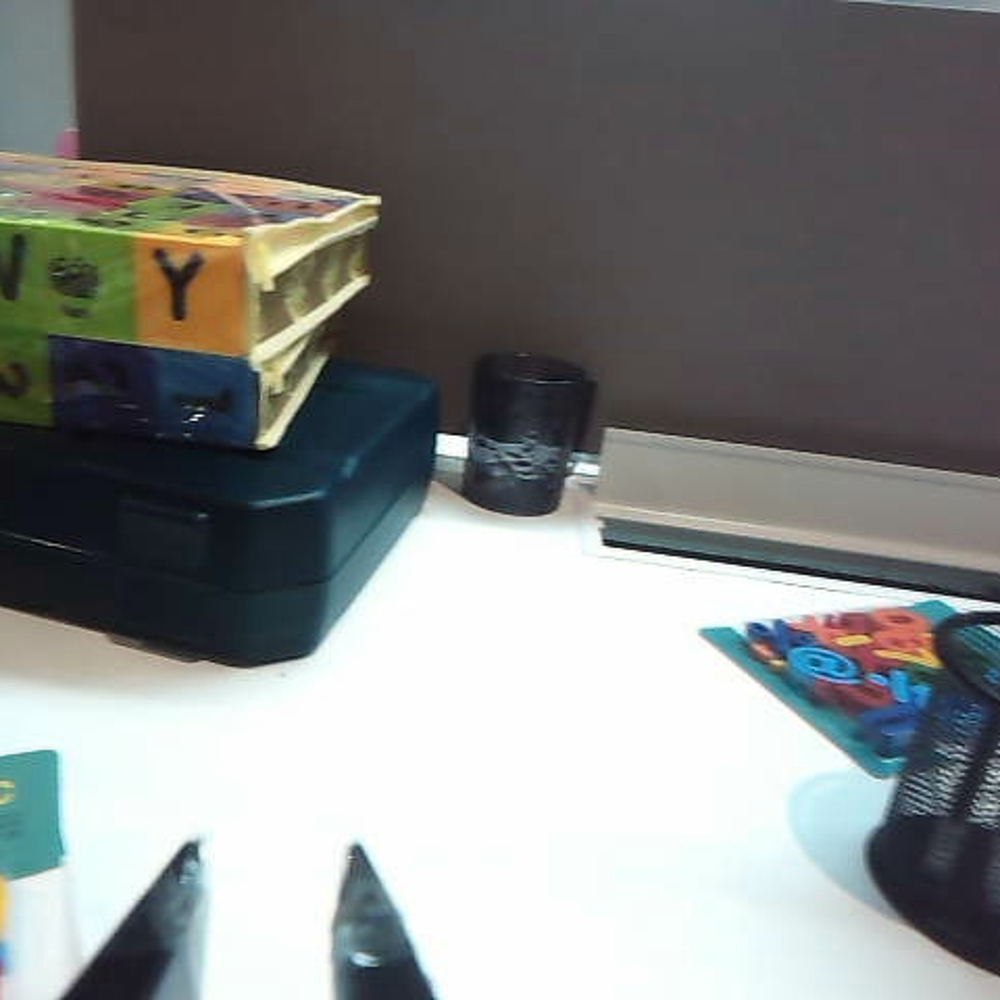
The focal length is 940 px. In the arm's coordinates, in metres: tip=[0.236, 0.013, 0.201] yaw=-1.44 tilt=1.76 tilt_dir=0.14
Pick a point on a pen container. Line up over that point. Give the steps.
Pen container: at (942, 844)
Where the gripper would land: below the image
Error right in the image ≈ 0.218 m
Error up in the image ≈ 0.200 m
Image right, in the arm's axes = (cos(yaw), sin(yaw)) = (cos(-1.44), sin(-1.44)) = (0.130, -0.991)
Image up, in the arm's axes = (-sin(yaw), cos(yaw)) = (0.991, 0.130)
Move = error right * image right + error up * image up = 0.218 * (0.130, -0.991) + 0.200 * (0.991, 0.130) = (0.227, -0.190) m
New position = tip + move = (0.236, 0.013) + (0.227, -0.190) = (0.463, -0.177) m
Length of the move = sqrt(0.227^2 + (-0.190)^2) = 0.296 m
Lined up already (within 0.02 m)? 0.296 >= 0.02, so no
